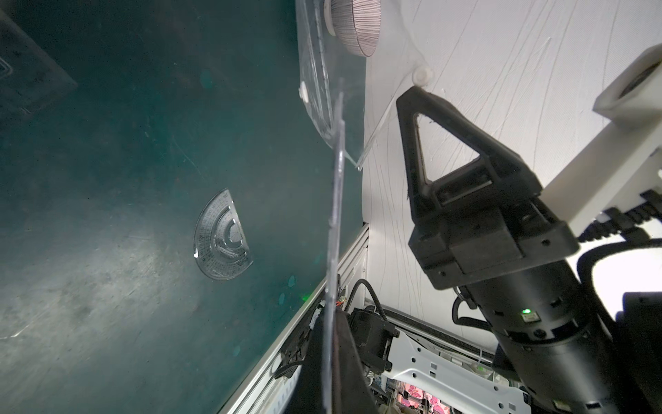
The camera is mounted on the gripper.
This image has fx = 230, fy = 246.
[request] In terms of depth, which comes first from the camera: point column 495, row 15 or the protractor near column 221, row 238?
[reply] the protractor near column 221, row 238
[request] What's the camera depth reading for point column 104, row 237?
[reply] 0.155 m
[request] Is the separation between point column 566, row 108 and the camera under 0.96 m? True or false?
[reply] true
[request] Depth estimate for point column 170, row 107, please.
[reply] 0.177 m
